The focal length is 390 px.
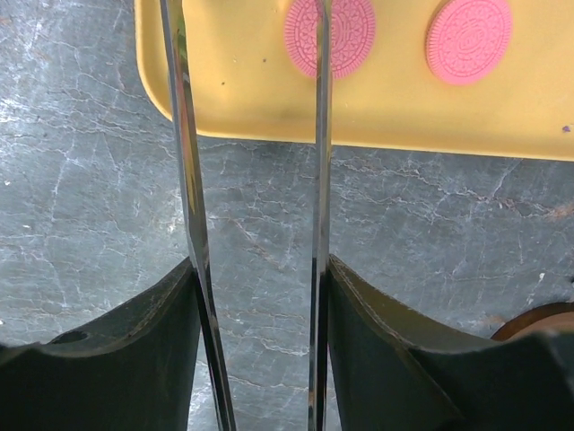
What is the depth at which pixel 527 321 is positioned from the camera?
1.035ft

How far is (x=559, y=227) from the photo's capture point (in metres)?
0.284

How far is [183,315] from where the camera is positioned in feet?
0.339

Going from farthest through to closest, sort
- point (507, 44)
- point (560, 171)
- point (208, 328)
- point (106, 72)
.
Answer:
1. point (560, 171)
2. point (507, 44)
3. point (106, 72)
4. point (208, 328)

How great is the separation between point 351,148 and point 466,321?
18.6 centimetres

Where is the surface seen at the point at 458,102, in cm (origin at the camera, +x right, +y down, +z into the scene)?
(9.5, -6.2, 21.8)

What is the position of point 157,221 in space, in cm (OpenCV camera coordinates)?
(-7.4, 0.3, 21.8)

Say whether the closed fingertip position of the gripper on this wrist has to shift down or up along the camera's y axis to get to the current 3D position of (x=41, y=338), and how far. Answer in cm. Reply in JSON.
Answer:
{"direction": "down", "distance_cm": 6.2}

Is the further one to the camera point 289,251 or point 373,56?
point 289,251

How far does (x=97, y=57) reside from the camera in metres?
0.174

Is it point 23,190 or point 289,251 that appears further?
point 289,251

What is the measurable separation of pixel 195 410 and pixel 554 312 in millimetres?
295

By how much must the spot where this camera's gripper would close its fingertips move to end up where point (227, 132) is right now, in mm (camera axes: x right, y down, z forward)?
(-20, -59, 41)

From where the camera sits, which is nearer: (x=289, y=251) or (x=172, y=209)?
(x=172, y=209)

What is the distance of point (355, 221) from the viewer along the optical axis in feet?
0.806

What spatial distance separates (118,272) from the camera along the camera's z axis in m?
0.228

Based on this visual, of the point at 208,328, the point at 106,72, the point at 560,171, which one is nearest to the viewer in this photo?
the point at 208,328

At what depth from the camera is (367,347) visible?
0.080 metres

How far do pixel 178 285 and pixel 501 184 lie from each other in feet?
0.748

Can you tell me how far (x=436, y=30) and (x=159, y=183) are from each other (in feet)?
0.532

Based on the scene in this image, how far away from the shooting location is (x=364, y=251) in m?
0.259

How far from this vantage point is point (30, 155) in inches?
7.36

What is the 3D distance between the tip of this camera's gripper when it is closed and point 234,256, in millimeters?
94

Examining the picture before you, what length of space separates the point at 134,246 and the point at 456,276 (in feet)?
0.732

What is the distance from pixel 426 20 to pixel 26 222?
0.767 ft

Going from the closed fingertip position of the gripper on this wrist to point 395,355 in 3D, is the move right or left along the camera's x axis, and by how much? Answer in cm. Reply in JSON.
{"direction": "right", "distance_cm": 2.7}

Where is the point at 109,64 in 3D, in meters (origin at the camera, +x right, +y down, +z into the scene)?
(-0.083, -0.071, 0.176)
